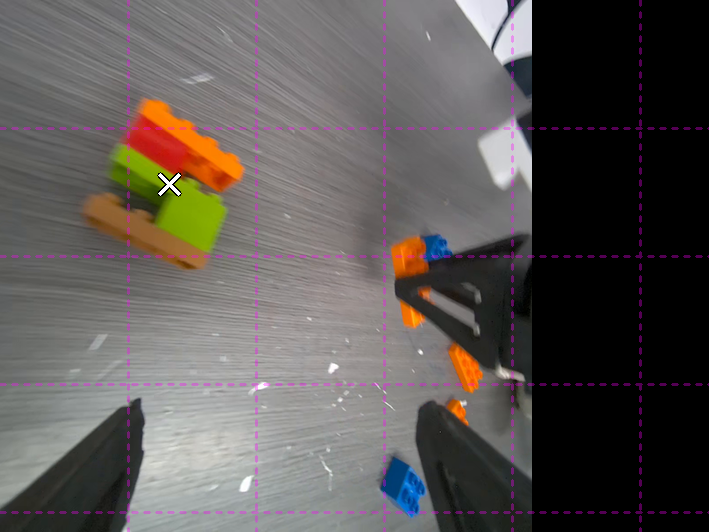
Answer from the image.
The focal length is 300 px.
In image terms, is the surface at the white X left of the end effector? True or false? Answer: true
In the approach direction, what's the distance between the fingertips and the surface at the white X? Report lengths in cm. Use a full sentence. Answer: The forward distance from the fingertips along the gripper's pointing direction to the surface at the white X is 10.1 cm.
